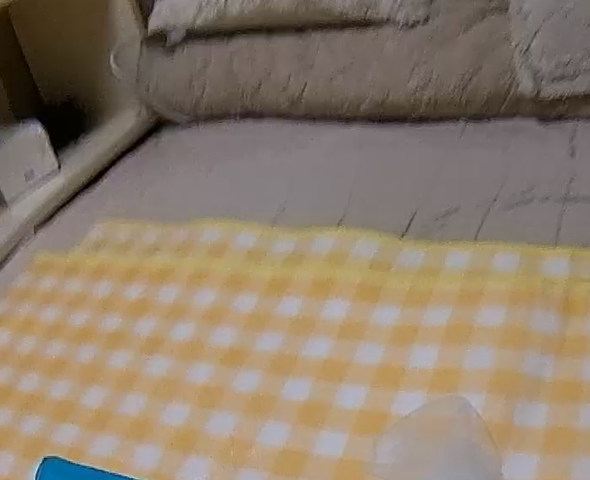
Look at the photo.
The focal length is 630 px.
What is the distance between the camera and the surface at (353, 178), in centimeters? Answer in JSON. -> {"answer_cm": 63.4}
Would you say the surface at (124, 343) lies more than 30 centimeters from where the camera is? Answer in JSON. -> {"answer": true}
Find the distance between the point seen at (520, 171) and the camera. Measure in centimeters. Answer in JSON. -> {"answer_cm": 57.6}
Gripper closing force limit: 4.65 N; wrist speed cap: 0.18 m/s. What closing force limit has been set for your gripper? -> The gripper closing force limit is 4.65 N.
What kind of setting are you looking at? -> Indoors, beside soft padded furniture
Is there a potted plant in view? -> No, there is no potted plant in view.
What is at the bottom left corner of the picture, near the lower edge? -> It is part of a bright blue object with a dark edge, mostly out of view.
